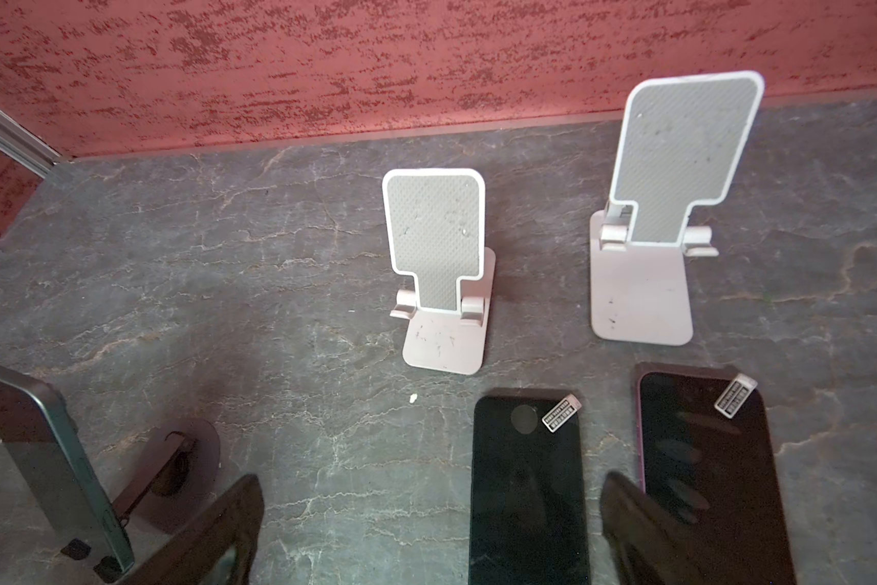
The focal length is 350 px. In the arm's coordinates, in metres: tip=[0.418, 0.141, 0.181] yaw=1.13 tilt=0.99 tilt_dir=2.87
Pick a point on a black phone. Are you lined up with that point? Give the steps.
Black phone: at (525, 506)
Going straight down, the gripper lands at: (482, 499)
Gap right in the image: about 0.027 m
Gap up in the image: about -0.004 m
Image right, in the arm's axes = (cos(yaw), sin(yaw)) = (cos(1.13), sin(1.13)) = (0.427, 0.904)
Image up, in the arm's axes = (-sin(yaw), cos(yaw)) = (-0.904, 0.427)
Move = gap right * image right + gap up * image up = 0.027 * (0.427, 0.904) + (-0.004) * (-0.904, 0.427) = (0.015, 0.023) m
Goal = tip + move = (0.418, 0.141) + (0.015, 0.023) = (0.433, 0.164) m
Length of the move = sqrt(0.015^2 + 0.023^2) = 0.027 m
Lined up (within 0.02 m)? 0.027 >= 0.02, so no
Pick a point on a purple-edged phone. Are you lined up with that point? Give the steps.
Purple-edged phone: at (706, 457)
Going straight down, the gripper lands at: (482, 499)
Gap right in the image: about 0.139 m
Gap up in the image: about 0.019 m
Image right, in the arm's axes = (cos(yaw), sin(yaw)) = (cos(1.13), sin(1.13)) = (0.427, 0.904)
Image up, in the arm's axes = (-sin(yaw), cos(yaw)) = (-0.904, 0.427)
Move = gap right * image right + gap up * image up = 0.139 * (0.427, 0.904) + 0.019 * (-0.904, 0.427) = (0.042, 0.134) m
Goal = tip + move = (0.418, 0.141) + (0.042, 0.134) = (0.460, 0.275) m
Length of the move = sqrt(0.042^2 + 0.134^2) = 0.140 m
Lined up (within 0.02 m)? 0.140 >= 0.02, so no
